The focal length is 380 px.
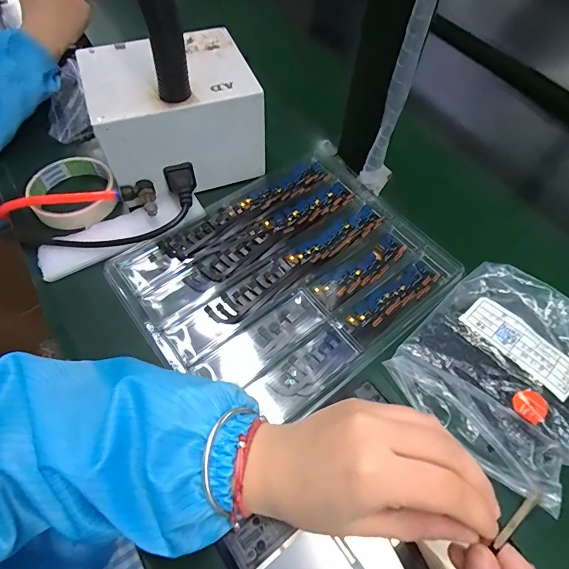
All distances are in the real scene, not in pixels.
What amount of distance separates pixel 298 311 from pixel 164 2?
25.1cm

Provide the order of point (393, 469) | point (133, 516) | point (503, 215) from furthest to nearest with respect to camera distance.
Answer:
point (503, 215) > point (133, 516) > point (393, 469)

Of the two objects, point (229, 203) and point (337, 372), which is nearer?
point (337, 372)

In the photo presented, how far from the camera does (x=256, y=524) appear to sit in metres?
0.243

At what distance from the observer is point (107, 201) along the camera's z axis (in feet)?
1.239

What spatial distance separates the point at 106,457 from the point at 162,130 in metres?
0.267

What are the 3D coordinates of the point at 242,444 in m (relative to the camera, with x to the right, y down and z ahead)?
(-0.024, 0.091, 0.218)

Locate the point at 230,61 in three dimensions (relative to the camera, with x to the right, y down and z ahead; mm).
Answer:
(-51, -212, 362)

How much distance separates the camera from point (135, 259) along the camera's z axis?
36.8cm

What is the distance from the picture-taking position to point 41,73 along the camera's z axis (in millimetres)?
428

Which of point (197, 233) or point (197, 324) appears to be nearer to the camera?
point (197, 324)

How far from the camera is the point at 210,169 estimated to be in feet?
1.329

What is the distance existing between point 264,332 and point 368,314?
96 mm

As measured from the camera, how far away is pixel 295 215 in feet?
1.288

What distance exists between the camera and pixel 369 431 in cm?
18.7

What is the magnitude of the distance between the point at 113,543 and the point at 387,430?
0.372 meters

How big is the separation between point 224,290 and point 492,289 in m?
0.247

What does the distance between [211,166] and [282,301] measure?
0.552ft

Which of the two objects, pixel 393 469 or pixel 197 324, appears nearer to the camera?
pixel 393 469

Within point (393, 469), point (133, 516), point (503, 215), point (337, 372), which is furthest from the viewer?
point (503, 215)

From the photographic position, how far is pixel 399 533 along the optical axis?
0.604 feet

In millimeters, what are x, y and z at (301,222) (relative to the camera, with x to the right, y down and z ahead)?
(17, -63, 389)

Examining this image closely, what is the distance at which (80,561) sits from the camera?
37.6cm
